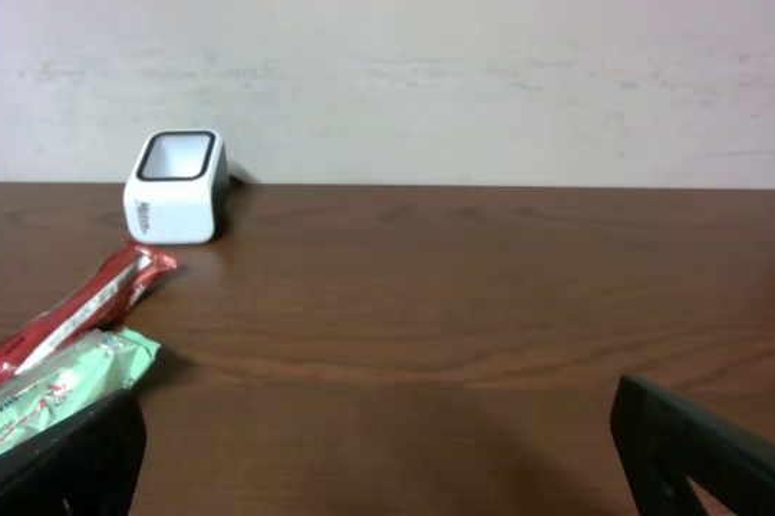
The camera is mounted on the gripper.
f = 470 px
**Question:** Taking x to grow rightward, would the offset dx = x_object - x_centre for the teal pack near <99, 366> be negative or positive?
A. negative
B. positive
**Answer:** A

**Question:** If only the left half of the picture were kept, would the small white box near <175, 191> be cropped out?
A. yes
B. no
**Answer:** B

